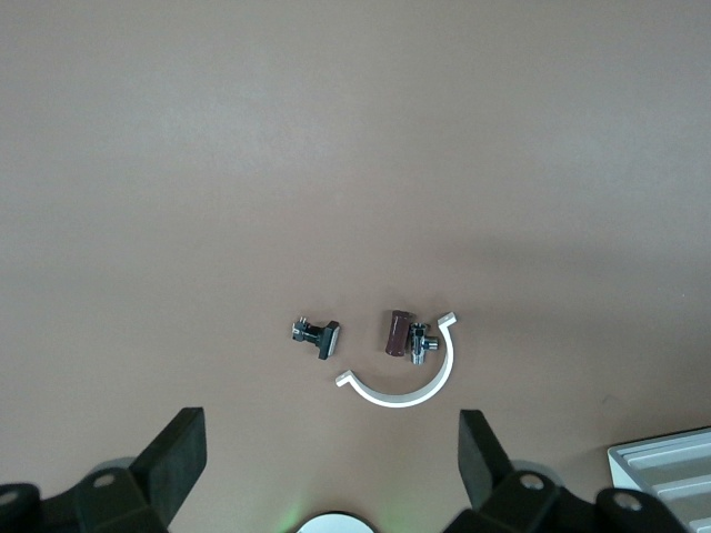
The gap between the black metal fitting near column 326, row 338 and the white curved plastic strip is 35 mm.
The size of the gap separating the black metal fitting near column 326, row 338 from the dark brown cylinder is 70 mm.
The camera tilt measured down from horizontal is 78°.
